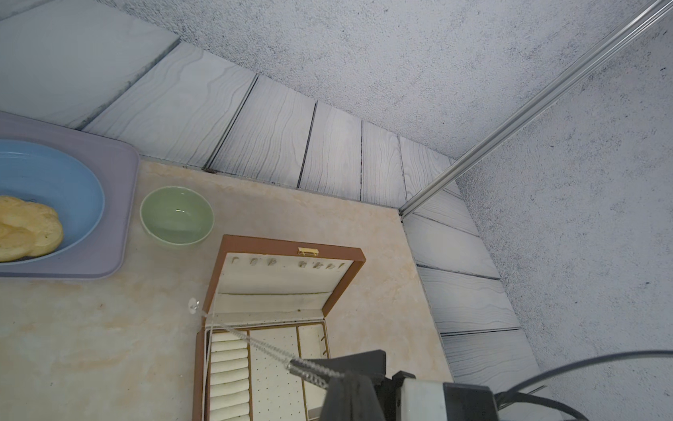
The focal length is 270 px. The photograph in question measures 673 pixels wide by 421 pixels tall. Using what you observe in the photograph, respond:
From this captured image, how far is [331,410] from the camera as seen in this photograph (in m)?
0.070

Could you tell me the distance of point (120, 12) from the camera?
41.0cm

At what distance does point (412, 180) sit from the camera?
900 mm

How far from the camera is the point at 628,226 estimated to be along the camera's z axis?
0.542 metres

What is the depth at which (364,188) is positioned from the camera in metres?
0.863

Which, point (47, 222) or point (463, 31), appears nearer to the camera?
point (47, 222)

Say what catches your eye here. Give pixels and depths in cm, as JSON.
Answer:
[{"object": "open jewelry box", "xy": [198, 372], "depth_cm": 39.8}]

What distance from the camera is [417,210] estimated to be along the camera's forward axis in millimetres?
940

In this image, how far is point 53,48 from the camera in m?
0.409

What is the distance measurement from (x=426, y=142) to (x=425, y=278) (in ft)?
1.356

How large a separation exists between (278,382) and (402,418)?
37.3 cm

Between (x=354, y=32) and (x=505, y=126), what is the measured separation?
49.4 cm

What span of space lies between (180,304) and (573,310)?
83.3cm

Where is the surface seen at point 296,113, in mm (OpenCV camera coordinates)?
(-86, -198, 611)

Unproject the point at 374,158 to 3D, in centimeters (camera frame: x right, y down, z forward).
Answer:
(11.1, -13.7, 77.5)

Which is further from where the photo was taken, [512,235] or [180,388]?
[512,235]

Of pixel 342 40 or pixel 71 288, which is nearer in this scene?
pixel 71 288

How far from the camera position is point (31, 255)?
14.97 inches
